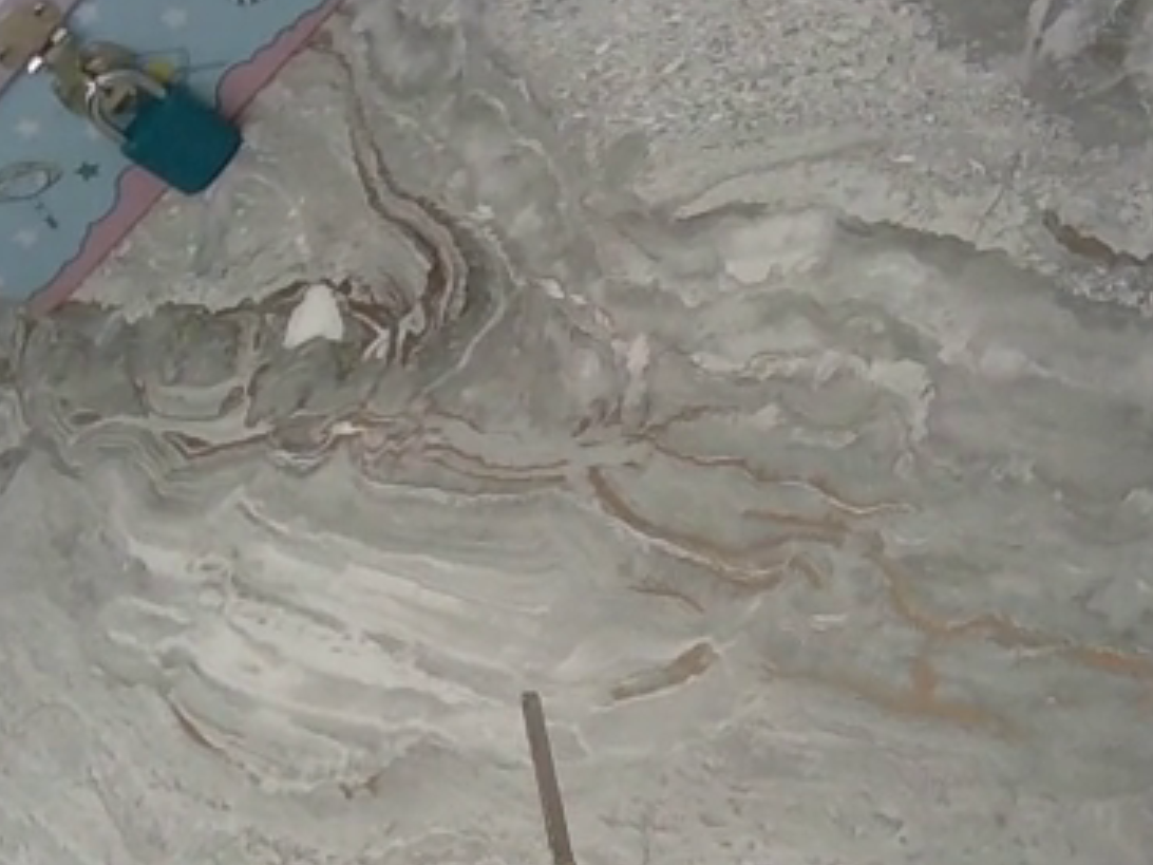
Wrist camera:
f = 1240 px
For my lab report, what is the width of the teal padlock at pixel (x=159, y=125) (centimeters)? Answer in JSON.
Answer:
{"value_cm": 2.6}
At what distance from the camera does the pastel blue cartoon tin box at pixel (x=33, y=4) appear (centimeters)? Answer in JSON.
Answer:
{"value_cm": 31.8}
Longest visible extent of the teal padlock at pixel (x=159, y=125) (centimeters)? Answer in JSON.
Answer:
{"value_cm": 4.2}
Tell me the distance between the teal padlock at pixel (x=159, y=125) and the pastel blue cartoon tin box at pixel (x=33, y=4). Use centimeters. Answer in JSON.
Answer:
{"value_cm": 4.5}
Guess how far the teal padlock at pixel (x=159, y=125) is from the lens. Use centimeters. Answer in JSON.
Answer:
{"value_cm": 35.2}
